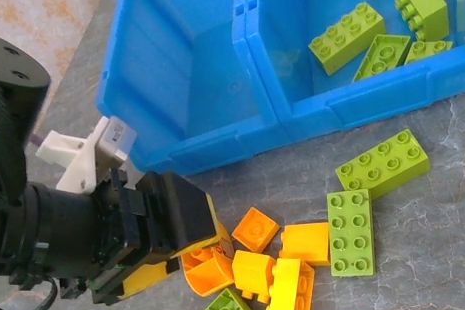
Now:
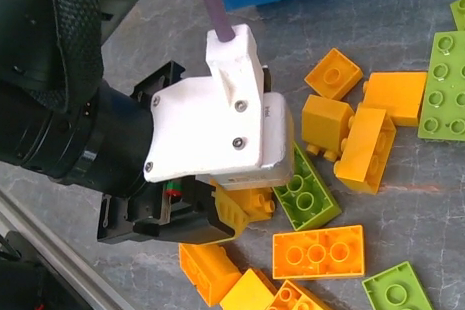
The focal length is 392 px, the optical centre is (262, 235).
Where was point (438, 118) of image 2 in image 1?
[344, 259]
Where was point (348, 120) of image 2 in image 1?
[271, 269]
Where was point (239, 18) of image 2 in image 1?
hidden
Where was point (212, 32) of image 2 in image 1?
moved
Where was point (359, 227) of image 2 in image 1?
out of view
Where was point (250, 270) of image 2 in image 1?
out of view
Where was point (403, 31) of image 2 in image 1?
[305, 188]
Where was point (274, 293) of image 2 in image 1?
out of view
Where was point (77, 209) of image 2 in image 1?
out of view
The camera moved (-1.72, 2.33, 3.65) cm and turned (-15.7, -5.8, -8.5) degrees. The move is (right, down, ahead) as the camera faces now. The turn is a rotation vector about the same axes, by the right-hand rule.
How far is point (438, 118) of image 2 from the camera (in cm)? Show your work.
Same point in image 1: (344, 259)
Lens distortion: small
With the camera's turn undone = (344, 259) rotated by (15.7, 5.8, 8.5) degrees = (392, 165)
Parallax in y = 165 - 118 = 47 px
Pixels from centre = 165 - 235 = -70 px
Depth = (focal length · move down - pixels from centre · move ahead) / parallax = (392 · 2.33 - (-70) · 3.65) / 47 = (913.36 - (-255.5)) / 47 = 1168.86 / 47 = 24.9 cm
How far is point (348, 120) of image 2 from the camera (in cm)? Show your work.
Same point in image 1: (271, 269)
Lens distortion: small
With the camera's turn undone = (271, 269) rotated by (15.7, 5.8, 8.5) degrees = (314, 165)
Parallax in y = 165 - 120 = 45 px
Pixels from centre = 165 - 235 = -70 px
Depth = (focal length · move down - pixels from centre · move ahead) / parallax = (392 · 2.33 - (-70) · 3.65) / 45 = (913.36 - (-255.5)) / 45 = 1168.86 / 45 = 26.0 cm
